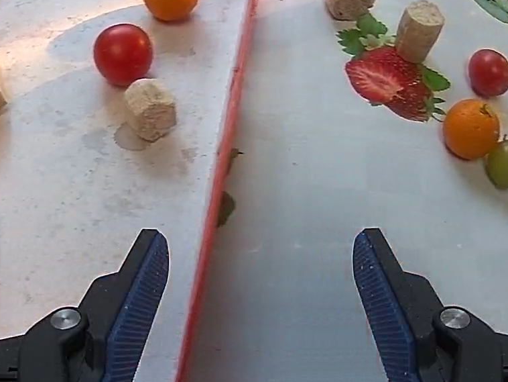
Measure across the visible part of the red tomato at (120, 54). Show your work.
Physical size ≈ 3.1 cm
Edges: (96, 67), (149, 39)
Apparent size = √((149 - 96)² + (67 - 39)²) = 60 px
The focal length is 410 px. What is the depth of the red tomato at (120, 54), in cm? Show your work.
Depth = focal length · physical size / apparent size = 410 · 3.1 / 60 = 21.2 cm
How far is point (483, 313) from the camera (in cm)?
16.8
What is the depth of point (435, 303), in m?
0.081
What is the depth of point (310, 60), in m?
0.247
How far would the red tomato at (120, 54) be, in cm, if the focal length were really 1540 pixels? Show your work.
Depth = focal length · physical size / apparent size = 1540 · 3.1 / 60 = 79.6 cm
